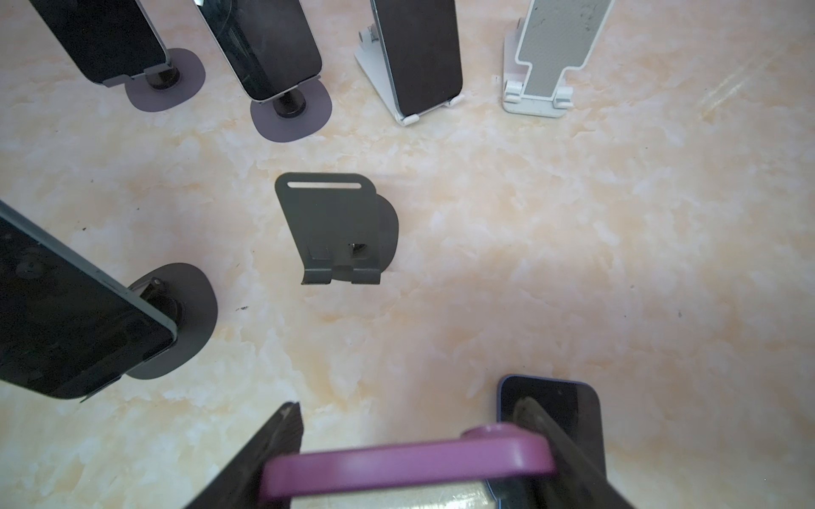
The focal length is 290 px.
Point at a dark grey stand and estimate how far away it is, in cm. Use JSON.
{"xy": [157, 92], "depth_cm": 30.9}
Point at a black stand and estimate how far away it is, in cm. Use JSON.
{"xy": [344, 221], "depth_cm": 17.1}
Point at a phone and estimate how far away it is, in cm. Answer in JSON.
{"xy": [417, 25], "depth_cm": 23.8}
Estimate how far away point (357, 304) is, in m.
0.234
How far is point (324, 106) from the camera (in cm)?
30.3
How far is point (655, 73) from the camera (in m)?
0.320
